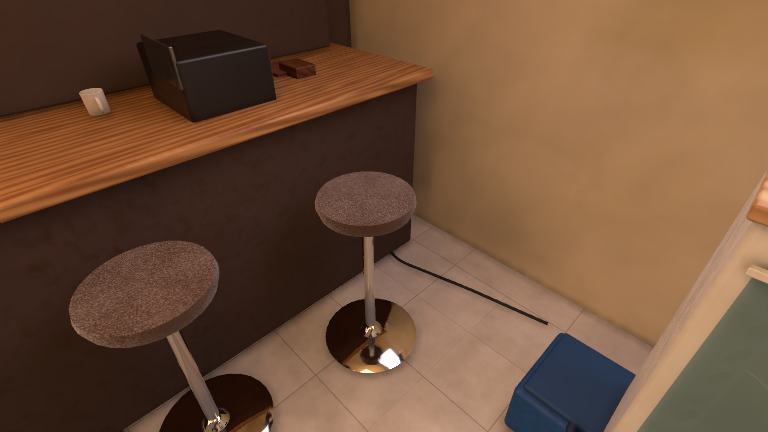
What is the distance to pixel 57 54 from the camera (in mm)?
1364

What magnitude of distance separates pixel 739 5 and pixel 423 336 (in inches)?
62.65

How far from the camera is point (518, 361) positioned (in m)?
1.721

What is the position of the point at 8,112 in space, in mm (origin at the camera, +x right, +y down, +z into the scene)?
(-1268, -350, 1338)

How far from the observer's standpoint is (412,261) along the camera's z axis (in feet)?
7.364

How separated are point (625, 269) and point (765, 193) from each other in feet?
4.436

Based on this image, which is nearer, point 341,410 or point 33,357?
point 33,357

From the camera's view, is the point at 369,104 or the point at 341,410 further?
the point at 369,104

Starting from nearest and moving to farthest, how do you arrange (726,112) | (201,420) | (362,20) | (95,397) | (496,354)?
(726,112) < (95,397) < (201,420) < (496,354) < (362,20)

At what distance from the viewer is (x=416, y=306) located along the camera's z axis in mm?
1976

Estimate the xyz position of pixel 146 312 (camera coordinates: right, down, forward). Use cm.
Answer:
(-58.4, 23.7, 97.3)

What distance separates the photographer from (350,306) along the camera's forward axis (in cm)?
193.9

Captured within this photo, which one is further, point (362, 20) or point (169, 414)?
point (362, 20)

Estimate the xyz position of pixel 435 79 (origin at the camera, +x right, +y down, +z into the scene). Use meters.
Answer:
(0.263, -0.698, 2.026)

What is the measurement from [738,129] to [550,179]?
66.4 cm

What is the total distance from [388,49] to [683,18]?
1.338 m

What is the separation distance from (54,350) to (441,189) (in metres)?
1.837

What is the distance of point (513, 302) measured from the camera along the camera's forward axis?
1.994m

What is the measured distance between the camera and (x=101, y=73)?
1472 millimetres

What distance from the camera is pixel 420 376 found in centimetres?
166.6

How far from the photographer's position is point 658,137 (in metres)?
1.420

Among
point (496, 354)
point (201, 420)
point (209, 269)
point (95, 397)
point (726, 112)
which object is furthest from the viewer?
point (496, 354)

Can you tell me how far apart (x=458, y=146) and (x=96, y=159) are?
5.160 ft
